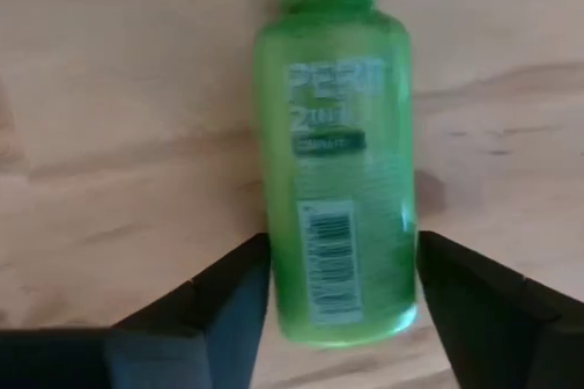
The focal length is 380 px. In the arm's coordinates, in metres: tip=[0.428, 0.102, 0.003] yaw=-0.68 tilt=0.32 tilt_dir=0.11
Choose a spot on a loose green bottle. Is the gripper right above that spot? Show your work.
Loose green bottle: at (341, 169)
Spot straight below the gripper: (350, 244)
Gap right in the image: about -0.010 m
Gap up in the image: about 0.024 m
Image right, in the arm's axes = (cos(yaw), sin(yaw)) = (cos(-0.68), sin(-0.68)) = (0.778, -0.629)
Image up, in the arm's axes = (-sin(yaw), cos(yaw)) = (0.629, 0.778)
Move = gap right * image right + gap up * image up = -0.010 * (0.778, -0.629) + 0.024 * (0.629, 0.778) = (0.007, 0.025) m
Target = tip + move = (0.428, 0.102) + (0.007, 0.025) = (0.435, 0.127) m
Distance to move = sqrt(0.007^2 + 0.025^2) = 0.026 m
Lined up (within 0.02 m)? 0.026 >= 0.02, so no
